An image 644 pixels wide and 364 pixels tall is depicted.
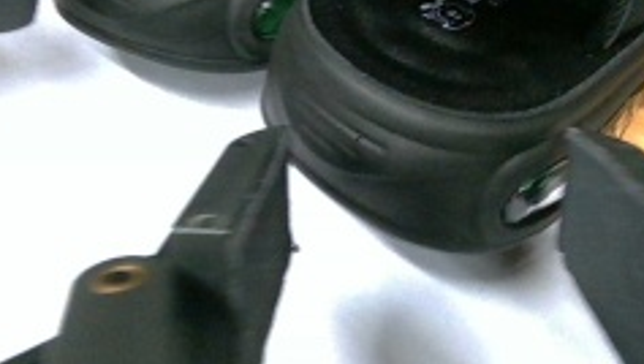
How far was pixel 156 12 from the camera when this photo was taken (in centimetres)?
14.2

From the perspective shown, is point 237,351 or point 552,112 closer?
point 237,351

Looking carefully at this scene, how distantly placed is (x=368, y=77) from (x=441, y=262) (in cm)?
5.0

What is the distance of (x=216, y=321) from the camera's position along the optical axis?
73 millimetres

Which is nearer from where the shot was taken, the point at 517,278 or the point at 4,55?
the point at 517,278

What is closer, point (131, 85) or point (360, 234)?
point (360, 234)

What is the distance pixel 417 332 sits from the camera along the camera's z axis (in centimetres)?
13.0

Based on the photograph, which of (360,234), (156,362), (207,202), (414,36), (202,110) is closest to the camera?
(156,362)

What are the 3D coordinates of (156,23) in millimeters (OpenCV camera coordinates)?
(-40, -39, 144)

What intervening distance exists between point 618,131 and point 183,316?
0.348 ft

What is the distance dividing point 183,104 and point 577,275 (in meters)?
0.116

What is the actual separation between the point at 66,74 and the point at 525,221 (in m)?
0.141

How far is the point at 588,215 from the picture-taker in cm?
8.6

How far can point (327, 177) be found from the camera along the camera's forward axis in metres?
0.122

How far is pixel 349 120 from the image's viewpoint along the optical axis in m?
0.115

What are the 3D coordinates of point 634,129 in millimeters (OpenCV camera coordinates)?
(78, -13, 140)

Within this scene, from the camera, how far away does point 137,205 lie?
153 millimetres

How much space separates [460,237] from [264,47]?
0.071m

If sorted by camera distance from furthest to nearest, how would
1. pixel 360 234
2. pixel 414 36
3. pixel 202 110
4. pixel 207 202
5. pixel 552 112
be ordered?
1. pixel 202 110
2. pixel 360 234
3. pixel 414 36
4. pixel 552 112
5. pixel 207 202

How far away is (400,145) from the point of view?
0.363ft

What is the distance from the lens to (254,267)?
3.00 inches

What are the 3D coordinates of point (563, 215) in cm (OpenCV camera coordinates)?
(3.9, 0.6, 9.4)

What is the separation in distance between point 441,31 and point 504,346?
0.068 m
